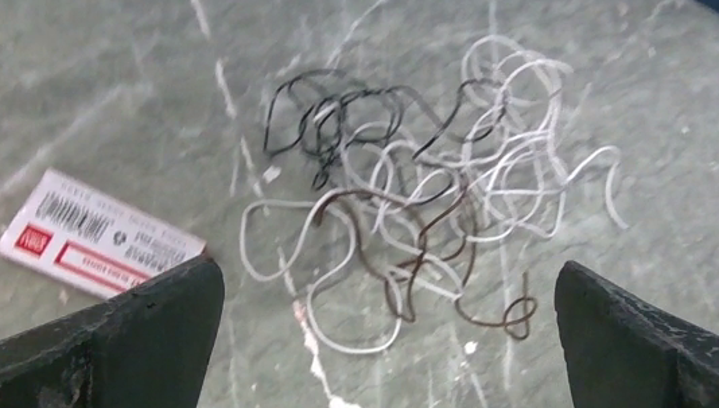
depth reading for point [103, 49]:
28.0 centimeters
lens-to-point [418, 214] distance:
32.4 centimeters
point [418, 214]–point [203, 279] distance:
19.8 centimeters
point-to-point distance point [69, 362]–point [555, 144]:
34.4 centimeters
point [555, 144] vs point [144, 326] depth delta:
26.9 centimeters
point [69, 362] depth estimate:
8.7 centimeters
